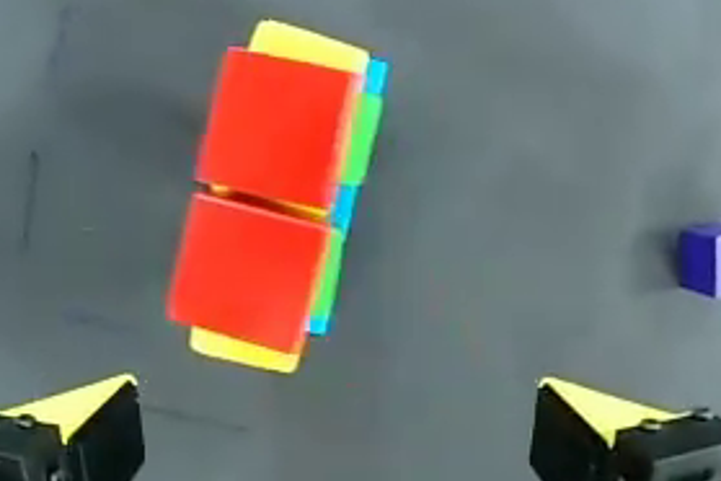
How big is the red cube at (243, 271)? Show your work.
Real size ≈ 3.1 cm
Opposite edges: (179, 255), (317, 290)
Apparent size = sqrt((317 - 179)^2 + (290 - 255)^2) = 142 px
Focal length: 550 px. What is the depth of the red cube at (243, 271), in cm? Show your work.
Depth = focal length * real size / apparent size = 550 * 3.1 / 142 = 12.0 cm
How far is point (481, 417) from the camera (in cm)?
23.4
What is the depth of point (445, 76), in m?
0.233
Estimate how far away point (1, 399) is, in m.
0.231
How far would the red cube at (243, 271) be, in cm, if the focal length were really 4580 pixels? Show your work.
Depth = focal length * real size / apparent size = 4580 * 3.1 / 142 = 100.0 cm
